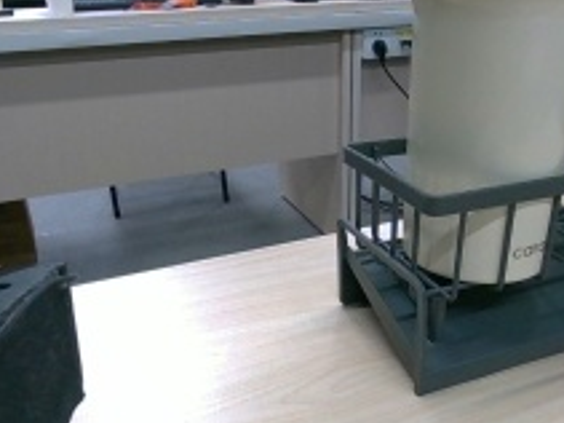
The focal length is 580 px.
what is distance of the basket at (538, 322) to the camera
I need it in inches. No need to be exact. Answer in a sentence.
Along the camera's viewing axis, the basket at (538, 322) is 12 in out.
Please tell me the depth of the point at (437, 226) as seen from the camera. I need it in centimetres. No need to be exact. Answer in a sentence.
In this image, the depth of the point at (437, 226) is roughly 28 cm.
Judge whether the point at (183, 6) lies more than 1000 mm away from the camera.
Yes
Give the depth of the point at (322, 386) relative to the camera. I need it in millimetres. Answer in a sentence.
In camera coordinates, the point at (322, 386) has a depth of 289 mm.
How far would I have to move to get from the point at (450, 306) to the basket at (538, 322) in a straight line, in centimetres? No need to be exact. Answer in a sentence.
The estimated distance from the basket at (538, 322) to the point at (450, 306) is 5 cm.
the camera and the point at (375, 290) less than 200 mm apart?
No
